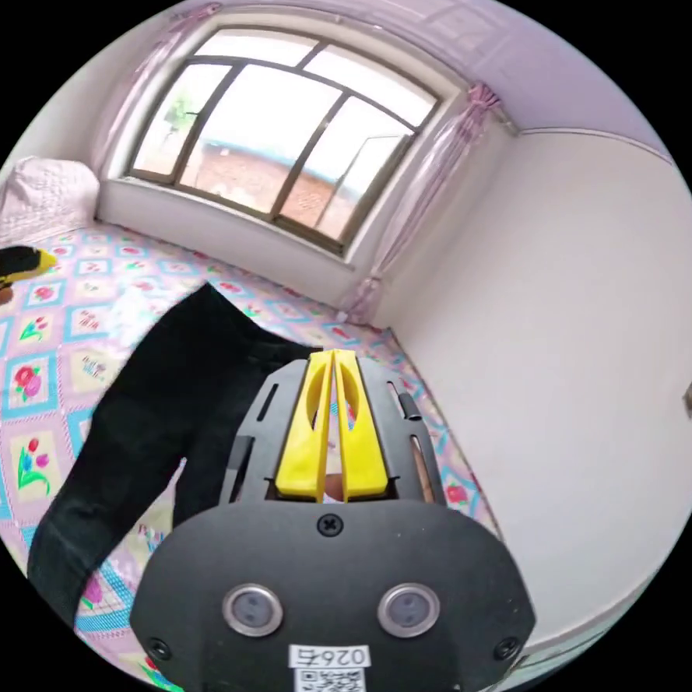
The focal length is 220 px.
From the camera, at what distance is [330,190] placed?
143.9 cm

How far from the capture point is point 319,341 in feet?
3.683

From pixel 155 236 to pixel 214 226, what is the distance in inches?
18.38

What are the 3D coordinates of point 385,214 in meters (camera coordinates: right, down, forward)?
(0.280, -0.915, 1.386)

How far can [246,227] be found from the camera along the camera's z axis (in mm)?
1226

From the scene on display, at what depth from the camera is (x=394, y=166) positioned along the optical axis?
1.351 m

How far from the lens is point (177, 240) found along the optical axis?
114.6cm

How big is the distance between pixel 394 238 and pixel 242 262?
101.5 cm

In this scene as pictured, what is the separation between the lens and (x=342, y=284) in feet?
5.141

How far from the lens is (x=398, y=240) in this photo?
52.70 inches

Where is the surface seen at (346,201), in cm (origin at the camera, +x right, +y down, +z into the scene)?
(1.4, -109.7, 149.8)

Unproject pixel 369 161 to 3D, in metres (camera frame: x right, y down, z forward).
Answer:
(0.188, -1.396, 1.348)

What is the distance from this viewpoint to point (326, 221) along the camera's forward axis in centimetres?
155.6

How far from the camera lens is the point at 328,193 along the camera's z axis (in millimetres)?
1448
